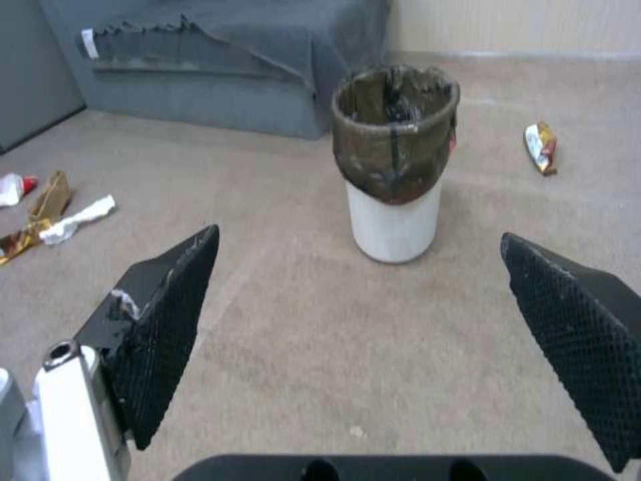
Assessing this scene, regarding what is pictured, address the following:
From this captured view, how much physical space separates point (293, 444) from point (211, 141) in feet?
3.238

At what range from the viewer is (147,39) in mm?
1246

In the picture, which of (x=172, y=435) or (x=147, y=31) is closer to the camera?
(x=172, y=435)

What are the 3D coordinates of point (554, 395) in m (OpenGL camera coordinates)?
(0.359, -0.171, -0.504)

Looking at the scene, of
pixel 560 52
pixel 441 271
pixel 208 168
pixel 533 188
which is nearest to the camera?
pixel 441 271

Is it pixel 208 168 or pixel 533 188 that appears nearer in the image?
pixel 533 188

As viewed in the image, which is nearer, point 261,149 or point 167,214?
point 167,214

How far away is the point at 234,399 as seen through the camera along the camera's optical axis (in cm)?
56.3

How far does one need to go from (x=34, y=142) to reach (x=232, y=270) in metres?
1.401

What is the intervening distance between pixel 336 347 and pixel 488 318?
282 millimetres

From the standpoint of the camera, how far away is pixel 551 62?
1.312 m

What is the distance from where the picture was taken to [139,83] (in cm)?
142.2

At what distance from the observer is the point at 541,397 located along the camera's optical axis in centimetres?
50.5

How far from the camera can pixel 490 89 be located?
1222 mm

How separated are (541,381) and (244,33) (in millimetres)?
1051

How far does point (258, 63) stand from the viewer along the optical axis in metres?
1.085

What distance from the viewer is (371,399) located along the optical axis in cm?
53.7

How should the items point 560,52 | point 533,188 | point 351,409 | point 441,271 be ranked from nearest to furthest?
point 351,409
point 441,271
point 533,188
point 560,52

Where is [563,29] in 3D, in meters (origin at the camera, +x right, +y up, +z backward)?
(0.965, 0.653, -1.299)

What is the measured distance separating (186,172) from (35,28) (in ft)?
3.623

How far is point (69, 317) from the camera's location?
0.745 meters

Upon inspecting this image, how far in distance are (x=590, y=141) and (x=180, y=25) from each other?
52.32 inches

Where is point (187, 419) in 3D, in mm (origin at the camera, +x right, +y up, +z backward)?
(-224, -217, -553)
